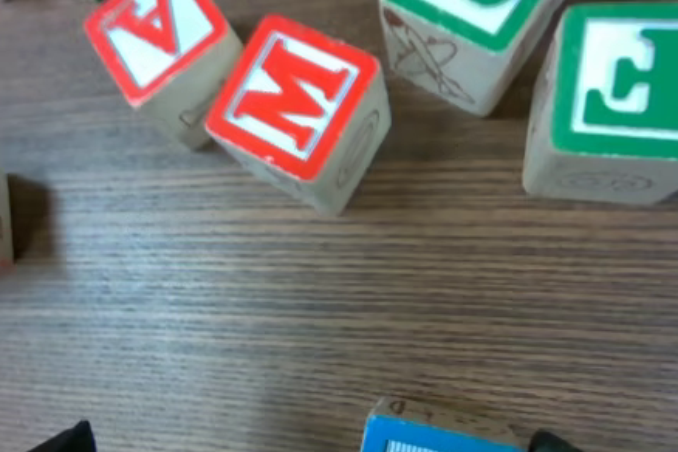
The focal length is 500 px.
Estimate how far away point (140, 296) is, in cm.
14.5
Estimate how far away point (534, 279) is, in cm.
12.1
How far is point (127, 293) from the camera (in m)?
0.146
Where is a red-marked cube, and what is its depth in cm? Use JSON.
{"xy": [299, 118], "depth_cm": 10.8}
